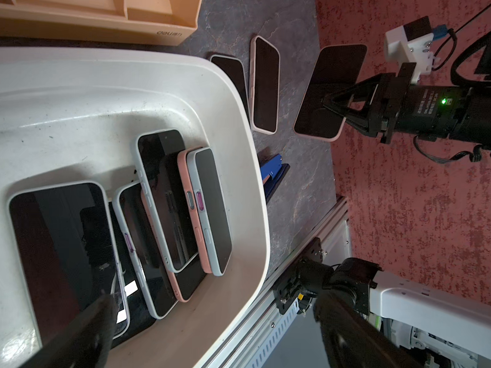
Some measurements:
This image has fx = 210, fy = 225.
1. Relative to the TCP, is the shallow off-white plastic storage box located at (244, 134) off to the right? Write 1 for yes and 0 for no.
1
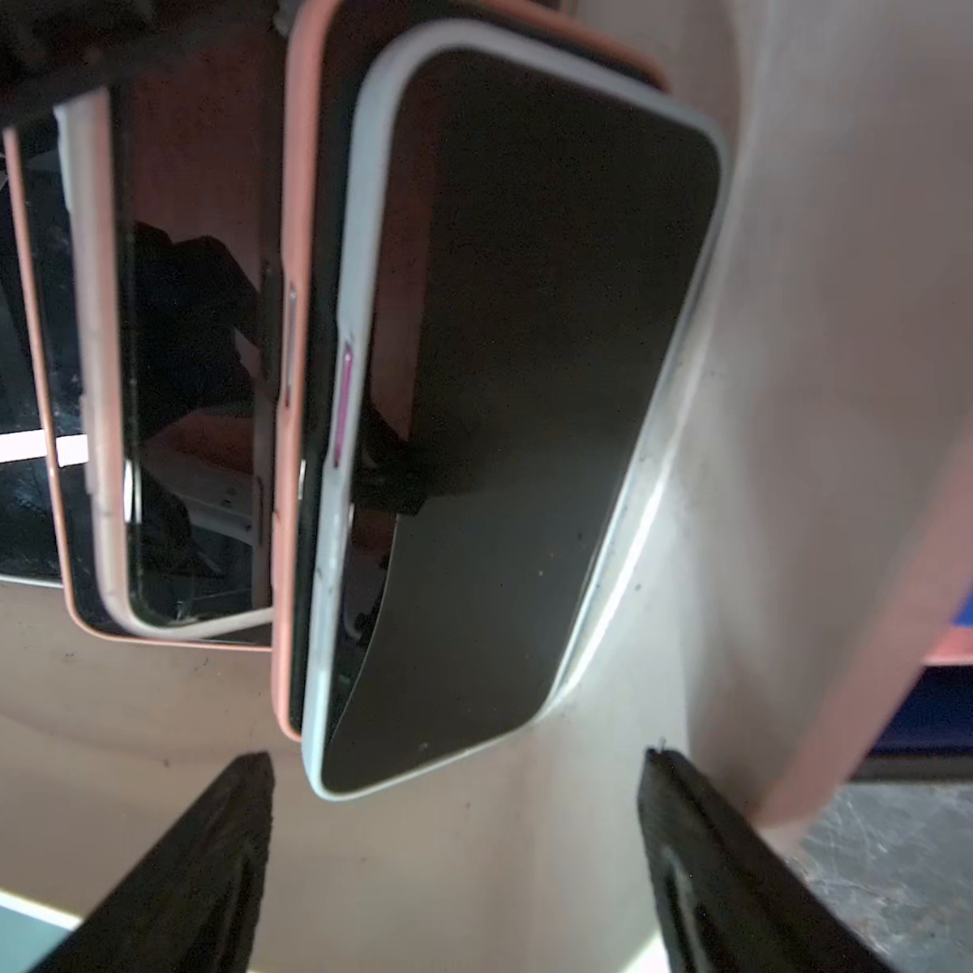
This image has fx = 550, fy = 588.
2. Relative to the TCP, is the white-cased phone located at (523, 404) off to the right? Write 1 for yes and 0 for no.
1
